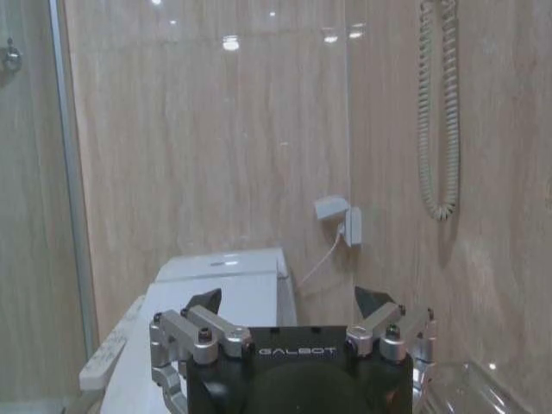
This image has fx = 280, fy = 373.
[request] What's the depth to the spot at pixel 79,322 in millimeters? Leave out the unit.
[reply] 981
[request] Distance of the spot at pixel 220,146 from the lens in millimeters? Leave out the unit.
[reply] 963
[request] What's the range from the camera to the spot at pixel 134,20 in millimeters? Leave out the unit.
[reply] 923
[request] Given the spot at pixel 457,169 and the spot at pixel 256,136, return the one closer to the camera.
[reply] spot at pixel 457,169
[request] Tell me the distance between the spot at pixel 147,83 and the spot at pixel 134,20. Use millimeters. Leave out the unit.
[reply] 158
